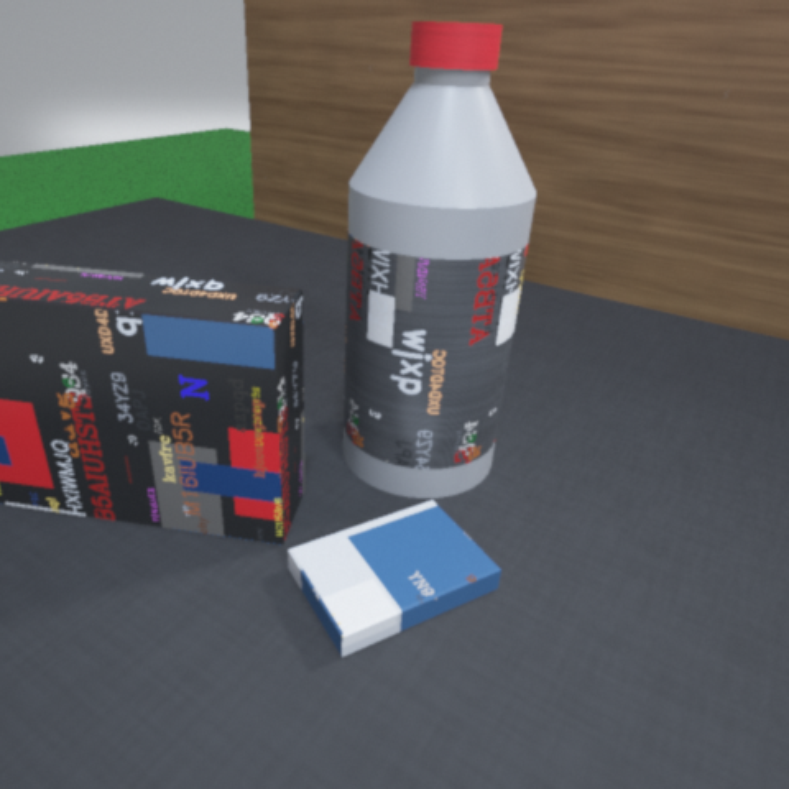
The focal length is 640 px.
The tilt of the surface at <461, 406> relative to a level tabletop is 90°.
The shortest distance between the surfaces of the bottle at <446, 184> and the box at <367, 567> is 1.3 centimetres.
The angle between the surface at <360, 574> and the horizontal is 0°.
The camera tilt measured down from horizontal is 30°.
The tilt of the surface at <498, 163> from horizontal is 58°.
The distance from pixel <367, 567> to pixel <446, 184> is 13.1 centimetres.
